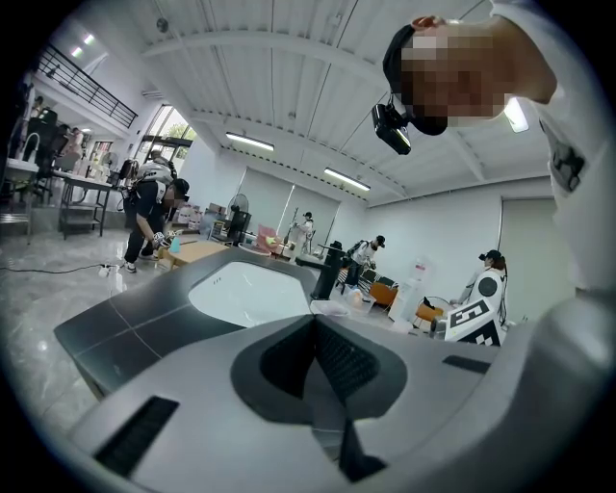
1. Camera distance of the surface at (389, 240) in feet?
About 12 feet.
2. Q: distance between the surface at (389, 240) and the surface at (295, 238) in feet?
About 9 feet.
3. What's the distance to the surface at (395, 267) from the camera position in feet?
About 10 feet.
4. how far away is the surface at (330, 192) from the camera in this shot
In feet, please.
About 15 feet.
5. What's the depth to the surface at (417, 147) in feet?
About 6 feet.
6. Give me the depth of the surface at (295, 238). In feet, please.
About 15 feet.
